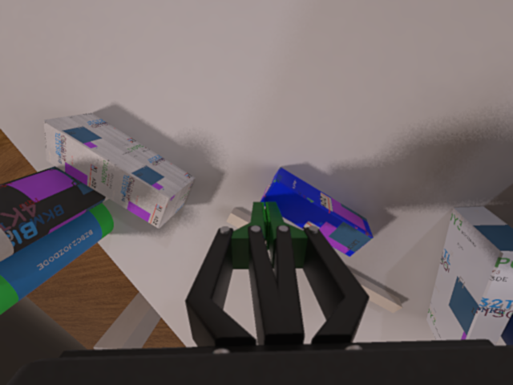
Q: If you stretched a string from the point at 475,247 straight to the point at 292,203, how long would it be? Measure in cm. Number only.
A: 10.4
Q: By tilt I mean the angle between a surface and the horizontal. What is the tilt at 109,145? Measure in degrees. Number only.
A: 90
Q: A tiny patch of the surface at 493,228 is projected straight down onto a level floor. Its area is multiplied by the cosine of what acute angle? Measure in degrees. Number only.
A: 90
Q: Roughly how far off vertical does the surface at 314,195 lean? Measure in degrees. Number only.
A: 0
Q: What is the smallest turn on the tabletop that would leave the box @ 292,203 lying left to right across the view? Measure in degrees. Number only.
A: 28
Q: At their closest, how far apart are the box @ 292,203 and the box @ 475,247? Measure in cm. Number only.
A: 5.0
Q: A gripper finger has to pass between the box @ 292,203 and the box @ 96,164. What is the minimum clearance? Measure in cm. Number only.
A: 6.0
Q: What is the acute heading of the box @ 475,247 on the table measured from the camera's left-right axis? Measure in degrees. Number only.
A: 78
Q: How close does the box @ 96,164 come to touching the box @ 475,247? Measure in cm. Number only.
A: 18.4
